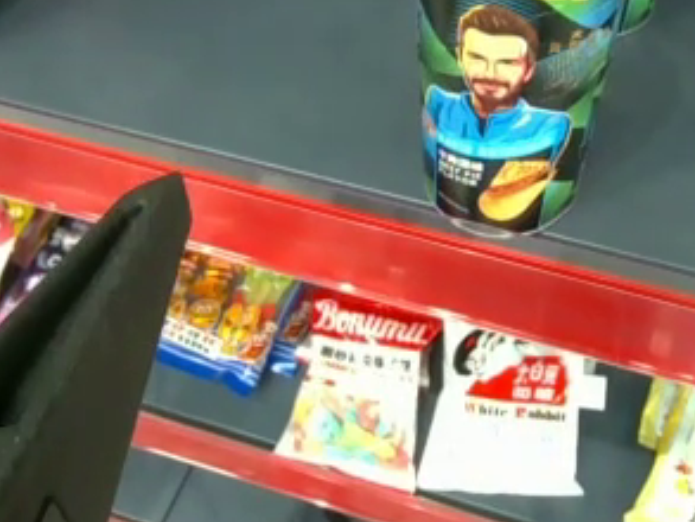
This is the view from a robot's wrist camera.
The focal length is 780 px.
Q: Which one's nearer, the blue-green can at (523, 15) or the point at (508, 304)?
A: That would be the blue-green can at (523, 15).
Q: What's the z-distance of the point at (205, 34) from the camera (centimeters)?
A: Somewhere near 40.8 centimeters.
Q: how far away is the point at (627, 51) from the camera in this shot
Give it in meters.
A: About 0.373 meters from the camera.
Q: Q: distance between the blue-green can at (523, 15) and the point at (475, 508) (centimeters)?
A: Around 54.2 centimeters.
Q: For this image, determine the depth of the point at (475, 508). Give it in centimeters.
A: The camera is 67.7 centimeters from the point at (475, 508).
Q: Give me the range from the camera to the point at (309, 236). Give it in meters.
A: I'd estimate 0.343 meters.
